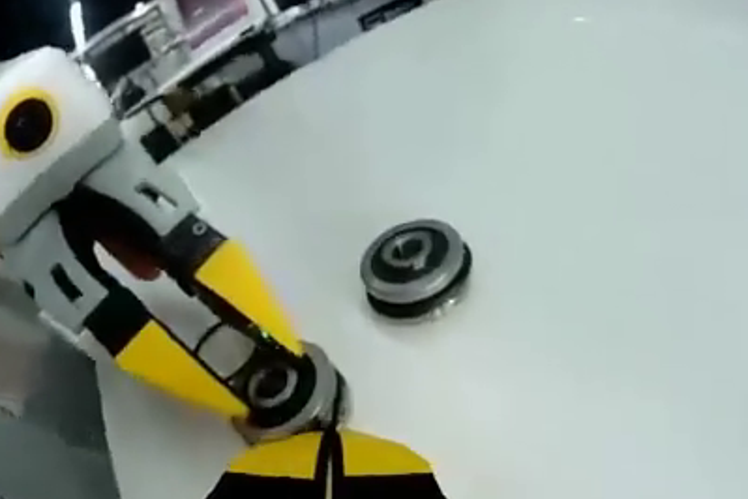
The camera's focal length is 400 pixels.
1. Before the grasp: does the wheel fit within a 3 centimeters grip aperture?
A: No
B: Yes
A
